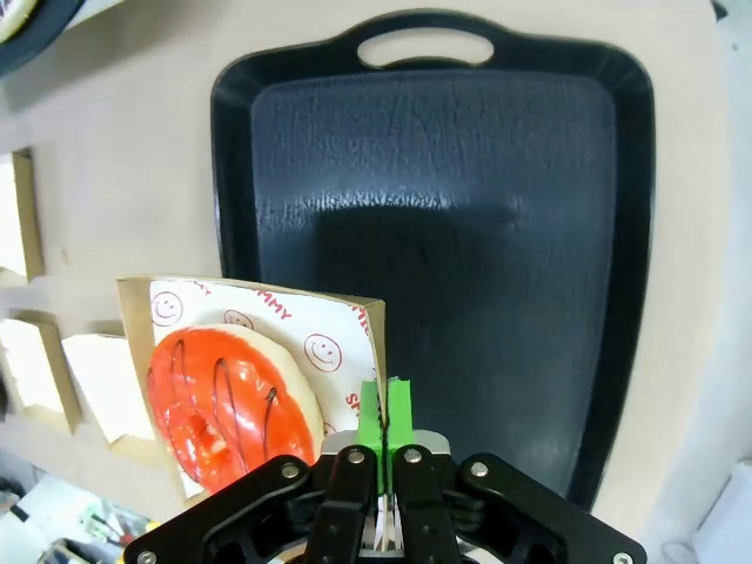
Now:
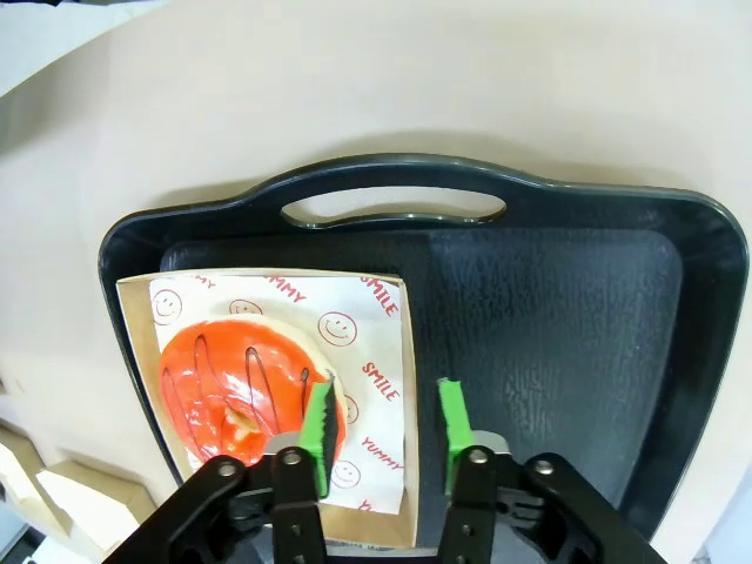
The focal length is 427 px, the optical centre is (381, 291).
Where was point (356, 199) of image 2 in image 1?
[401, 52]
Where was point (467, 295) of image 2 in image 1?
[471, 115]
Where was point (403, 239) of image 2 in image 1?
[429, 77]
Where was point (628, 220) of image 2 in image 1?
[572, 66]
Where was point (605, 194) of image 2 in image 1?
[552, 39]
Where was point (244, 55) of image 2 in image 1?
out of view
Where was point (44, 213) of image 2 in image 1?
[147, 78]
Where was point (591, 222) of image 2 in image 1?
[549, 68]
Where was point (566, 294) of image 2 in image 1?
[538, 116]
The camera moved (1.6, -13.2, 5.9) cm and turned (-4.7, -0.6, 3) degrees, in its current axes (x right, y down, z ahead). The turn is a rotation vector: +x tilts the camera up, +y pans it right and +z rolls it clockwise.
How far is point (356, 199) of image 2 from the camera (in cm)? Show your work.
Same point in image 1: (401, 52)
Lens distortion: too large to triangulate
Depth ≈ 16.5 cm
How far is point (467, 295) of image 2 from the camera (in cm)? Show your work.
Same point in image 1: (471, 115)
Lens distortion: too large to triangulate
Depth ≈ 17.3 cm
